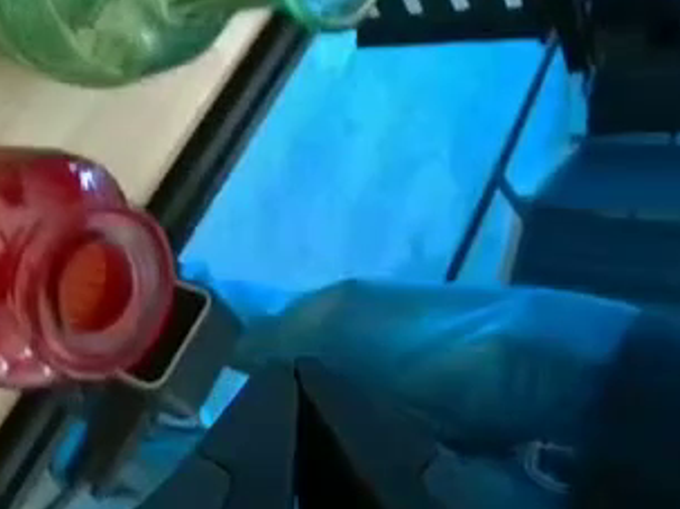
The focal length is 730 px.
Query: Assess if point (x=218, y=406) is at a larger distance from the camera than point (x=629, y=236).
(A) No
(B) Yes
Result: (A) No
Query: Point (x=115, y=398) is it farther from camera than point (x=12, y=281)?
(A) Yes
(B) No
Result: (A) Yes
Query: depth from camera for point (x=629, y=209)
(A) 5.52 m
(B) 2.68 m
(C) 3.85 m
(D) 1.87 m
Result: (B) 2.68 m
